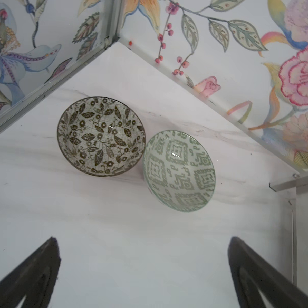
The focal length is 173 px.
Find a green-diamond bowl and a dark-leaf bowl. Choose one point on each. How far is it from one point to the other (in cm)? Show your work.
Green-diamond bowl: pixel (179, 171), depth ≈ 30.4 cm
Dark-leaf bowl: pixel (100, 136), depth ≈ 28.4 cm
Gap across the image ≈ 14.4 cm
Depth gap = 30.4 − 28.4 = 2.0 cm
Straight-line distance = √(gap across the image² + depth gap²) = √(14.4² + 2.0²) = 14.5 cm
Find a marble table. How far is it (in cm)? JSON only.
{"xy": [87, 253], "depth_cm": 22.2}
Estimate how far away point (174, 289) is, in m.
0.237
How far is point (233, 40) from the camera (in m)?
0.356
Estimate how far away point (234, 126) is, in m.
0.421
